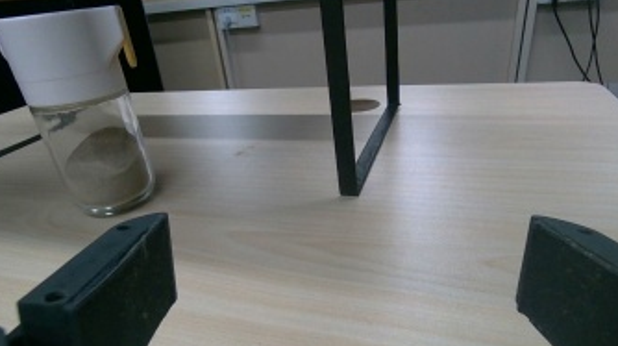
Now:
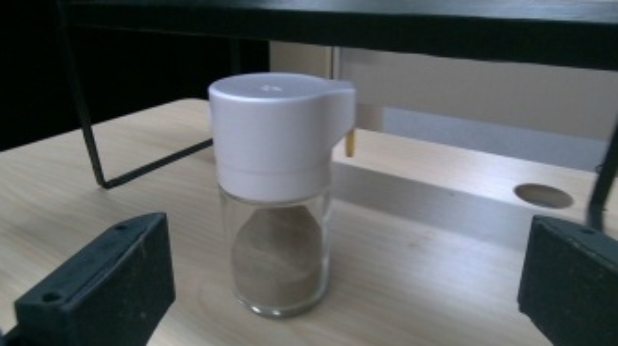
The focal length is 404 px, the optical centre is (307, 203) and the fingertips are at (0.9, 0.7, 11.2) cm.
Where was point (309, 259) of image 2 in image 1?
[127, 159]
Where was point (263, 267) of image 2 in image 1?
[89, 172]
